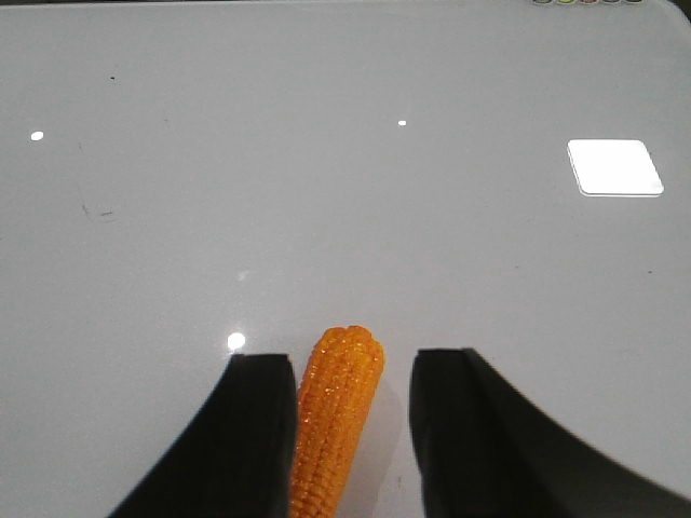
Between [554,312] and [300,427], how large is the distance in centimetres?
21.2

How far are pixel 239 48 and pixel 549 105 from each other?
1.199 feet

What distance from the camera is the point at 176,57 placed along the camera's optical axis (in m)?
0.638

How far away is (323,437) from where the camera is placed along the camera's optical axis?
298 mm

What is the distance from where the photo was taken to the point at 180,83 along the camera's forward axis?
1.980 feet

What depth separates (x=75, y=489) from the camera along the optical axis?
32.5 centimetres

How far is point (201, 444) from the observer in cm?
8.6

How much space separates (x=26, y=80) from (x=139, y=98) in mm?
147

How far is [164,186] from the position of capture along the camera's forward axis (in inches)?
19.50

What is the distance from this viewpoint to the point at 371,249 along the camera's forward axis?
0.440 meters

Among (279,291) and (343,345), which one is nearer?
(343,345)

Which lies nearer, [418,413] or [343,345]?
[418,413]

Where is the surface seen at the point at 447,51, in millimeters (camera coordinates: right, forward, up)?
(125, 633, 231)

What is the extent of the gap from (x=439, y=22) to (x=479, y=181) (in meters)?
0.293

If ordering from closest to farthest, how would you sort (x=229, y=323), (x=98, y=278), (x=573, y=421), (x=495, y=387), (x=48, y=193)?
(x=495, y=387) < (x=573, y=421) < (x=229, y=323) < (x=98, y=278) < (x=48, y=193)

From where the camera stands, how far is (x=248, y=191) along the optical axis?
0.488 metres

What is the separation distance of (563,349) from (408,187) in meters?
0.192

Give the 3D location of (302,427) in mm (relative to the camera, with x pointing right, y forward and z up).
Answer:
(-22, 302, -103)

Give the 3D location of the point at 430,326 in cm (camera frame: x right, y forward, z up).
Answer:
(6.5, 39.1, -5.9)

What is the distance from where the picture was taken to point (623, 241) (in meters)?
0.438

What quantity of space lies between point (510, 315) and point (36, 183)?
0.438 m

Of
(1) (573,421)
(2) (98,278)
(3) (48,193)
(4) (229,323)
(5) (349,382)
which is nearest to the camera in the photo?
(5) (349,382)

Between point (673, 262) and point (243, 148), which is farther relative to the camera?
point (243, 148)
